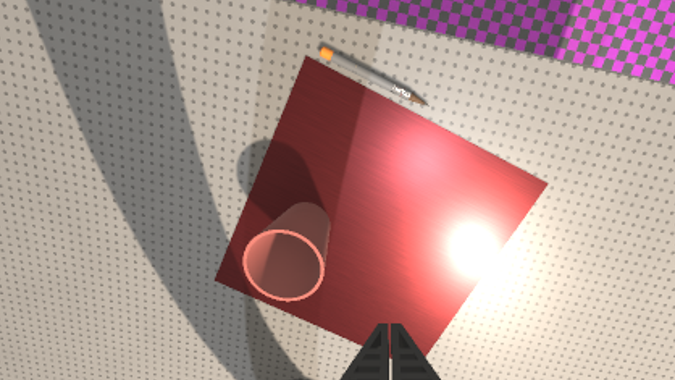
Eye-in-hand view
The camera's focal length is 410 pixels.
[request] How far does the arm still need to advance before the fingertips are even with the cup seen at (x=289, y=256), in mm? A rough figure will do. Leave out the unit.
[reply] 257
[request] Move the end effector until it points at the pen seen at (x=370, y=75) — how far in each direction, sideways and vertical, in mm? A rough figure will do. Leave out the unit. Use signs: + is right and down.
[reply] (-16, -58)
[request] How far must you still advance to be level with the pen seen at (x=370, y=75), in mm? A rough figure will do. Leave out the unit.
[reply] 270
